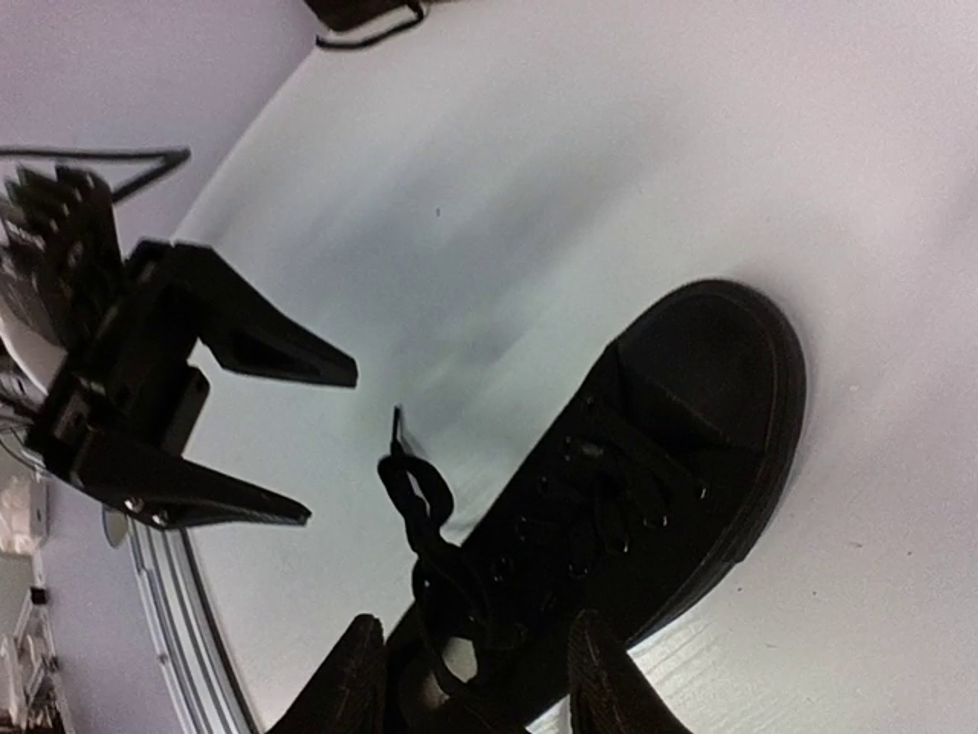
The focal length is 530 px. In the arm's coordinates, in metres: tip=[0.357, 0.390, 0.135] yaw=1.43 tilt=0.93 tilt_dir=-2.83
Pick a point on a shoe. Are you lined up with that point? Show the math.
Shoe: pixel (647, 493)
Going straight down, the gripper lands at: (619, 589)
Error right in the picture ≈ 0.013 m
Error up in the picture ≈ 0.033 m
Picture right, in the arm's axes = (cos(yaw), sin(yaw)) = (cos(1.43), sin(1.43)) = (0.140, 0.990)
Picture up, in the arm's axes = (-sin(yaw), cos(yaw)) = (-0.990, 0.140)
Move = error right × picture right + error up × picture up = 0.013 × (0.140, 0.990) + 0.033 × (-0.990, 0.140) = (-0.031, 0.017) m
New position = tip + move = (0.357, 0.390) + (-0.031, 0.017) = (0.326, 0.407) m
Distance to move = √((-0.031)² + 0.017²) = 0.035 m
Lined up (within 0.02 m)? 0.035 ≥ 0.02, so no
